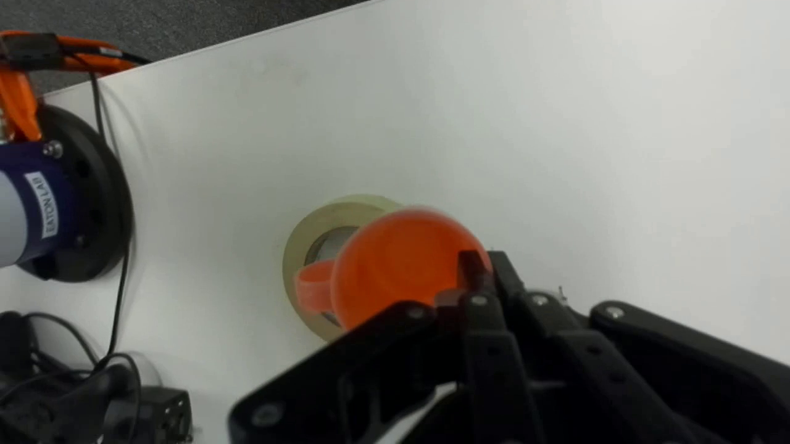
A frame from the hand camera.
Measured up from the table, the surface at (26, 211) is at 5.8 centimetres.
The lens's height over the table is 30.0 centimetres.
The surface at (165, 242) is 0.0 centimetres above the table.
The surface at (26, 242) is 5.9 centimetres above the table.
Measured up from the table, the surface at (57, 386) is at 3.9 centimetres.
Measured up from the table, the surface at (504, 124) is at 0.0 centimetres.
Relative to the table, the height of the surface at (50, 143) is 1.9 centimetres.
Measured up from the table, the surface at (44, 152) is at 2.3 centimetres.
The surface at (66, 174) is 1.9 centimetres above the table.
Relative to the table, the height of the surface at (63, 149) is 1.6 centimetres.
